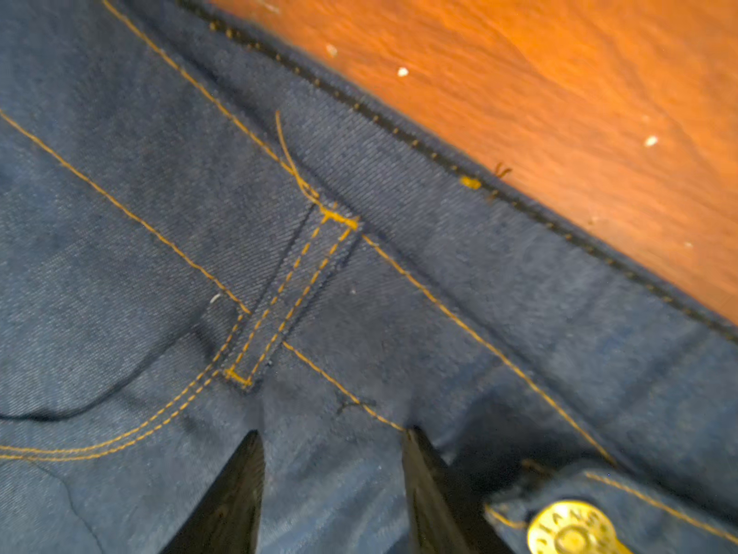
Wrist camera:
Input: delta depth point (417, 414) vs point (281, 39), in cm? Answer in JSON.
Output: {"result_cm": 2.5}
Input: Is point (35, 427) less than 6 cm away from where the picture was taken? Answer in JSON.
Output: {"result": false}
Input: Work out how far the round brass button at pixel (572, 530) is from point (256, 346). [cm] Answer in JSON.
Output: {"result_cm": 11.5}
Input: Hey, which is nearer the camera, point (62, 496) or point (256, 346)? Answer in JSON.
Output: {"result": "point (256, 346)"}
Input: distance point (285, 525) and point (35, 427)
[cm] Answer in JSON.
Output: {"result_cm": 10.8}
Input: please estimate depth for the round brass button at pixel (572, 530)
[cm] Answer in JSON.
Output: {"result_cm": 10.6}
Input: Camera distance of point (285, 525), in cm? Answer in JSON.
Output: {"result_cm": 12.1}
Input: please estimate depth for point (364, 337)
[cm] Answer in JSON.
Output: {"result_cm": 10.3}
